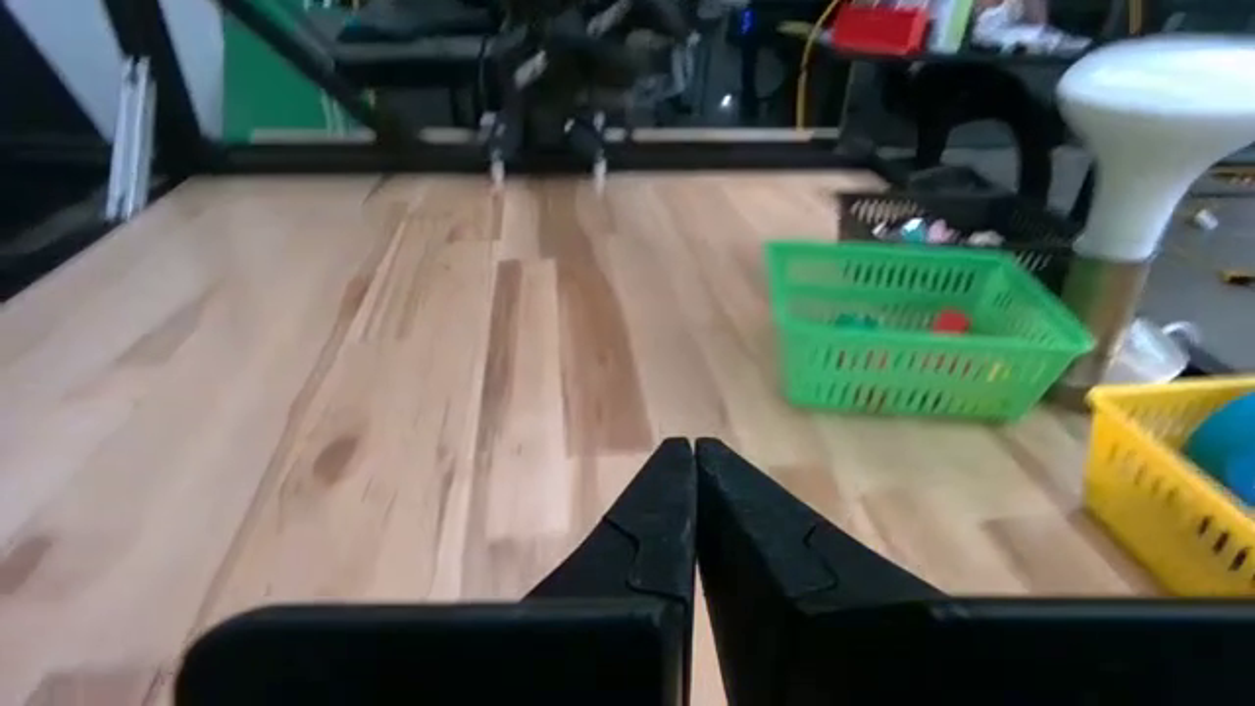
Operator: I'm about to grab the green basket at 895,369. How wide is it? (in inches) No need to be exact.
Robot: Roughly 6 in.
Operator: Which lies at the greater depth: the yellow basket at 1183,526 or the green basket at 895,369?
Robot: I'd go with the green basket.
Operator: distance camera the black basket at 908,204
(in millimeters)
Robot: The black basket at 908,204 sits about 509 mm away.
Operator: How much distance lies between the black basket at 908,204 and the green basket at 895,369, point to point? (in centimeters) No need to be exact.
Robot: I get 25 cm.
